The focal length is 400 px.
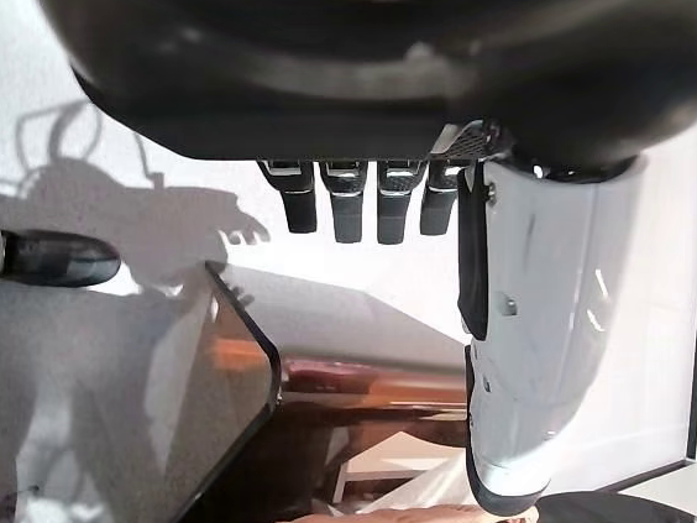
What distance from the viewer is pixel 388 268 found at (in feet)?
2.44

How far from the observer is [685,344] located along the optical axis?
129.3 centimetres

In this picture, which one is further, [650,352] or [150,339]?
[650,352]

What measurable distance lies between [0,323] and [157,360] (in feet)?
0.57

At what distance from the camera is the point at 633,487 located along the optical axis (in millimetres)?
1140

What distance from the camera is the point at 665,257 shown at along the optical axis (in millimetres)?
1217

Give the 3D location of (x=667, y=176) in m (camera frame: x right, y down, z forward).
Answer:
(1.004, -0.268, 1.211)

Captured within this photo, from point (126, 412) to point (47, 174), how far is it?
1.042 ft

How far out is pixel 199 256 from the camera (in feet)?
1.93

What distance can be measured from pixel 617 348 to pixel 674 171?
2.014ft

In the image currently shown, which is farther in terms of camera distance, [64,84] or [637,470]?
[637,470]

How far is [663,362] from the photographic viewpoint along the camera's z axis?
1.22 meters

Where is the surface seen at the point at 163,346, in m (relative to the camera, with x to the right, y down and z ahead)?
(-0.254, 0.119, 0.577)

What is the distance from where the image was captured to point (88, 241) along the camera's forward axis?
511mm

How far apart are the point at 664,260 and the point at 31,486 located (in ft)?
5.17

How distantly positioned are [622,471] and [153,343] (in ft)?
4.30

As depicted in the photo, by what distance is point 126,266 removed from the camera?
549mm

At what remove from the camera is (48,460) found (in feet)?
1.76

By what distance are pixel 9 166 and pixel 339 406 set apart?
0.49m

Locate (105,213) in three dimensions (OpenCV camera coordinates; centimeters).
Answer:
(-30.4, -6.0, 53.4)
